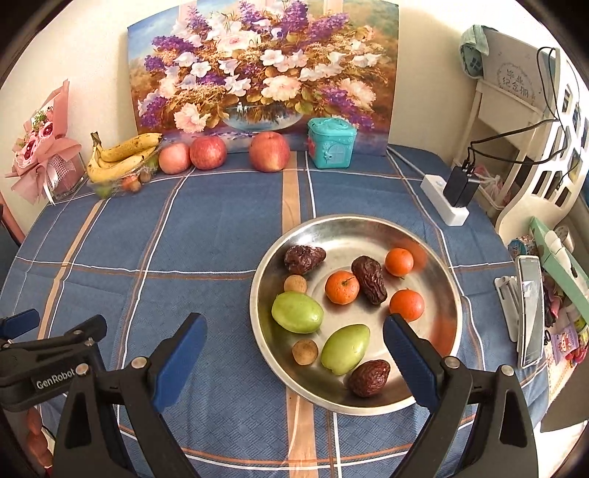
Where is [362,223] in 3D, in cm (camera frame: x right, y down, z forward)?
(9.1, -3.9, 28.8)

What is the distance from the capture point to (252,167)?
1.365 feet

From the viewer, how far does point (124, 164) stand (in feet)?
1.127

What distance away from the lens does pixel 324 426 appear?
0.164 meters

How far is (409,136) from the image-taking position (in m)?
0.496

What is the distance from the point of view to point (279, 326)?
0.727ft

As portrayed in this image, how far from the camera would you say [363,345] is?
186mm

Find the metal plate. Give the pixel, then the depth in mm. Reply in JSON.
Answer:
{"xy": [353, 224], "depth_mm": 289}

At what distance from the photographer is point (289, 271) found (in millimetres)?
252

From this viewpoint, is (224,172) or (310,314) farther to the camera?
(224,172)

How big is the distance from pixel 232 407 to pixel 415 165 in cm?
57.3

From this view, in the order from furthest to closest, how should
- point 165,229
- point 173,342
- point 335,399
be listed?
point 165,229, point 335,399, point 173,342

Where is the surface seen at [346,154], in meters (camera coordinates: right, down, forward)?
(0.101, -0.189, 0.397)

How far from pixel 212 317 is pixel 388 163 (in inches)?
17.90

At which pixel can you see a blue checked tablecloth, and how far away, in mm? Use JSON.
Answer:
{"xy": [206, 235], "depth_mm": 306}

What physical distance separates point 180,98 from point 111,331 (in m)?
0.461

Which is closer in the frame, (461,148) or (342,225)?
(342,225)

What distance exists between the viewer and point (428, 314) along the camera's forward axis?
230mm

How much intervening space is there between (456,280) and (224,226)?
0.345 m
